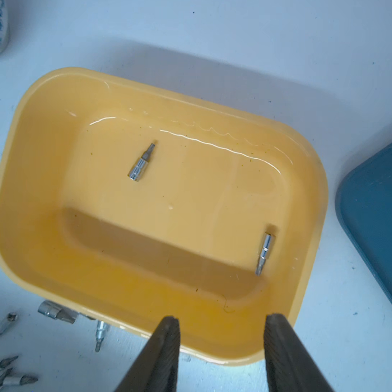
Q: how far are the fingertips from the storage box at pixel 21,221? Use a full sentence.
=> From the fingertips, the distance to the storage box at pixel 21,221 comes to 21.3cm.
